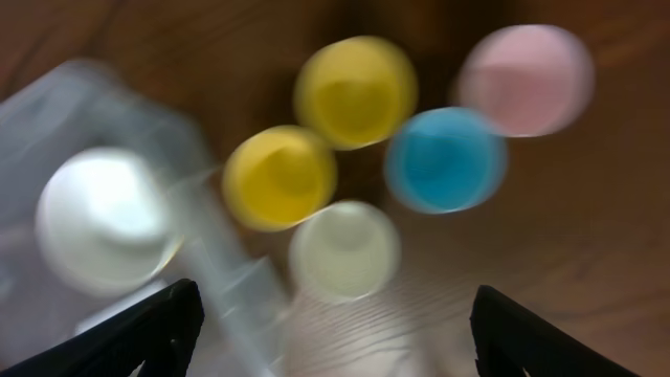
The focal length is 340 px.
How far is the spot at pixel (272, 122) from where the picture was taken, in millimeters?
about 337 mm

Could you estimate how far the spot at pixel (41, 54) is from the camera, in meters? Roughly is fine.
about 0.35 m

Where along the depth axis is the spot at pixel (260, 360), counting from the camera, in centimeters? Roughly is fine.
about 37 cm

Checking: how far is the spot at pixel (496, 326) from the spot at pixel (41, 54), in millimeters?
about 464 mm

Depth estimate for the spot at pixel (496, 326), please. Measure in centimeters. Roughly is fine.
about 8 cm

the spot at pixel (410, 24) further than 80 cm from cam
no

